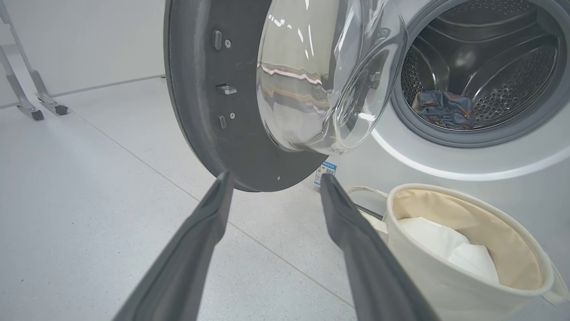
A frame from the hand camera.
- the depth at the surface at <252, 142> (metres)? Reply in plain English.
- The surface at <252, 142> has a depth from the camera of 0.309m.
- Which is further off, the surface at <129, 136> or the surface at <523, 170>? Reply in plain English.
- Between the surface at <129, 136> and the surface at <523, 170>, the one lying at greater depth is the surface at <129, 136>.
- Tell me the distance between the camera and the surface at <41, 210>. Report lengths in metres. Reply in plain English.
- The depth of the surface at <41, 210> is 0.714m.
